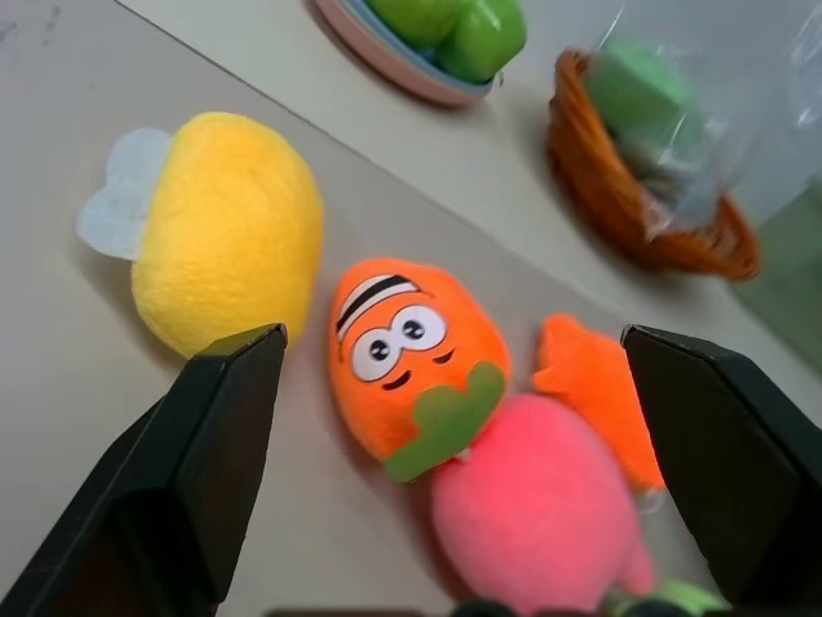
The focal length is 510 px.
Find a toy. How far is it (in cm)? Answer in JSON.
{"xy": [225, 262], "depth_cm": 15.7}
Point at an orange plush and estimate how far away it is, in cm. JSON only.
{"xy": [411, 366], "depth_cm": 17.2}
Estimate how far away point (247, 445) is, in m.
0.081
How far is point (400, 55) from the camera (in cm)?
35.6
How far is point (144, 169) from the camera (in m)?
0.171
